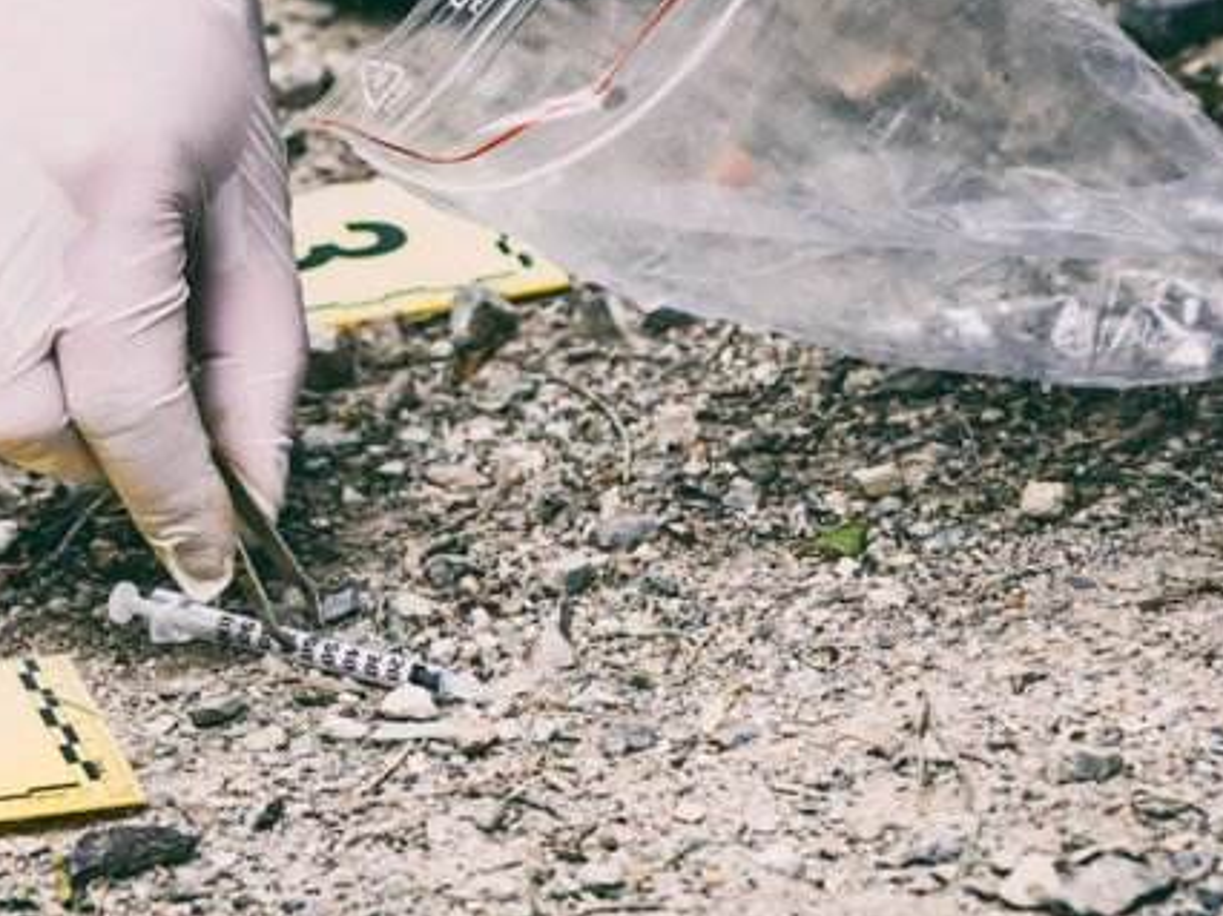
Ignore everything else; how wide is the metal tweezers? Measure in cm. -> 1.2 cm
